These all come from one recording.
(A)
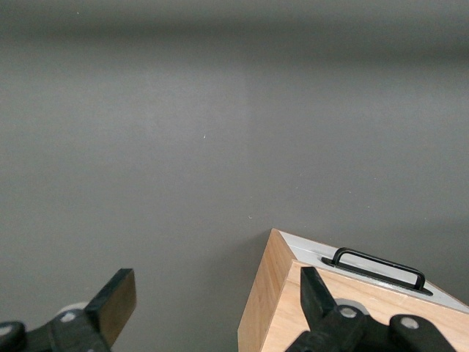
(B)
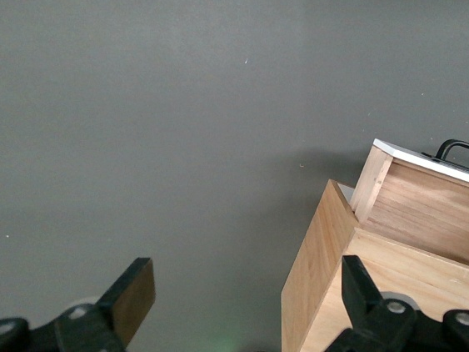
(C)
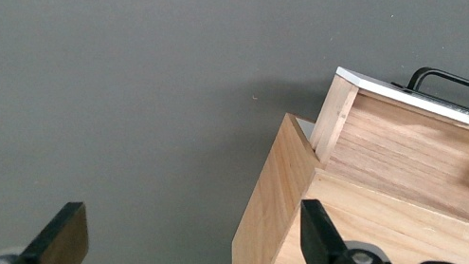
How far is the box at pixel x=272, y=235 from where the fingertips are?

approx. 12.4 inches

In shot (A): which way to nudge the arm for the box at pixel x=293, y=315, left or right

right

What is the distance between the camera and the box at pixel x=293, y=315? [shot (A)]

approx. 17.2 inches

